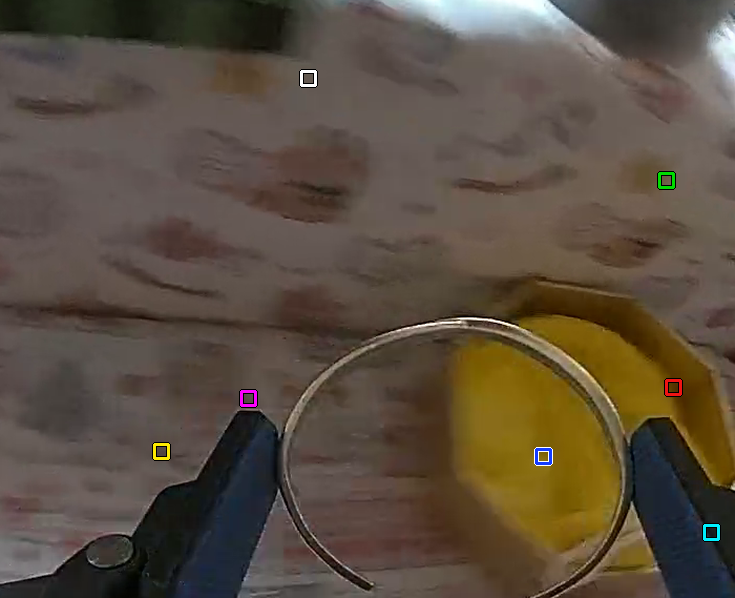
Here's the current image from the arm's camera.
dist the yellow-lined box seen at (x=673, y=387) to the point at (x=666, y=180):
4.0 inches
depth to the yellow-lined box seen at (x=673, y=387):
9.9 inches
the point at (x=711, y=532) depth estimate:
3.0 inches
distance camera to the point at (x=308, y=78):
6.1 inches
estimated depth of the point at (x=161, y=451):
8.3 inches
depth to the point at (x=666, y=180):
7.7 inches
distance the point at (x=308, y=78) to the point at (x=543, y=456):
6.3 inches
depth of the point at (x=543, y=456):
9.1 inches
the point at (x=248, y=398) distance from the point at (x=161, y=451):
1.5 inches
